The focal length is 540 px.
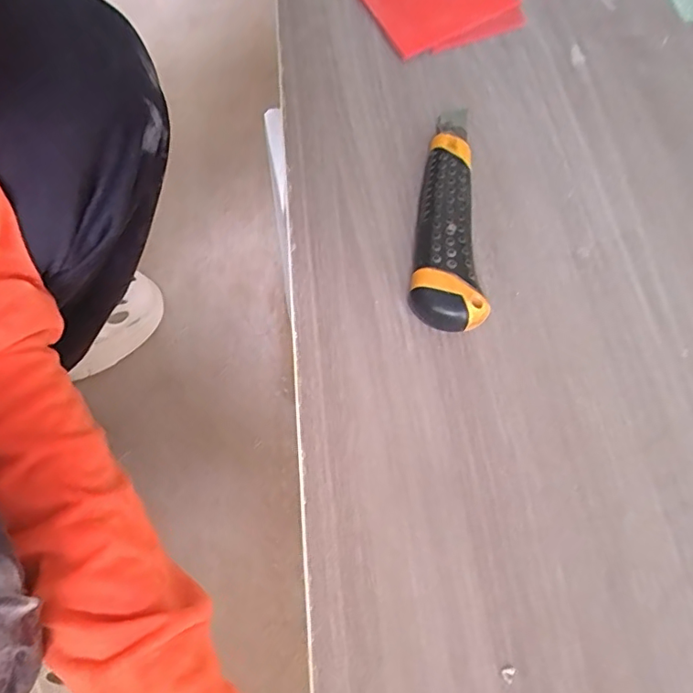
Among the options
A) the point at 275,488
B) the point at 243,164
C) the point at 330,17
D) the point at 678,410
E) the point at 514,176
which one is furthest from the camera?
the point at 243,164

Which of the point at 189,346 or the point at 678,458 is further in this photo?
the point at 189,346

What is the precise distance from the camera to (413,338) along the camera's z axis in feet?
0.975

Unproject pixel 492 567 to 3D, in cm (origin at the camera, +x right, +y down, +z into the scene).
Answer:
(6.6, 10.1, 24.5)

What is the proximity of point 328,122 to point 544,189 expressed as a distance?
0.497ft

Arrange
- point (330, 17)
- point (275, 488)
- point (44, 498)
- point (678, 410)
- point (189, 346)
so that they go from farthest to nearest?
point (189, 346), point (275, 488), point (330, 17), point (678, 410), point (44, 498)

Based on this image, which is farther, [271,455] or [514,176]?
[271,455]

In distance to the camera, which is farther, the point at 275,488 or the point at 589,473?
the point at 275,488

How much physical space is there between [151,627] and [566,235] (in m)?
0.309

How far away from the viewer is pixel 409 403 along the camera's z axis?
0.281 m

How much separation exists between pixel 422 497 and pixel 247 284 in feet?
1.510

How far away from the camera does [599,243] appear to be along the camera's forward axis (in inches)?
12.95

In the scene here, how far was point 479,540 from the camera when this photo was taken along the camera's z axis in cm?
25.0

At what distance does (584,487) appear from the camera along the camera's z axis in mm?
264

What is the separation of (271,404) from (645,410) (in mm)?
402

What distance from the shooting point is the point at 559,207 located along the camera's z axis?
1.111 feet

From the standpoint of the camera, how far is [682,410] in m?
0.282

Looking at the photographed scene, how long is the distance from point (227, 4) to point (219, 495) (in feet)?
2.677

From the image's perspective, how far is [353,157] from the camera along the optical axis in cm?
35.7

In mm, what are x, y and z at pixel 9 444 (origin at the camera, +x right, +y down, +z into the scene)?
(-164, 48, 261)

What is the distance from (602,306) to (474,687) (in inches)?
8.24

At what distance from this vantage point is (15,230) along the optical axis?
28.7cm

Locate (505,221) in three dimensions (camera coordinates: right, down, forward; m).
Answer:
(0.099, -0.078, 0.336)
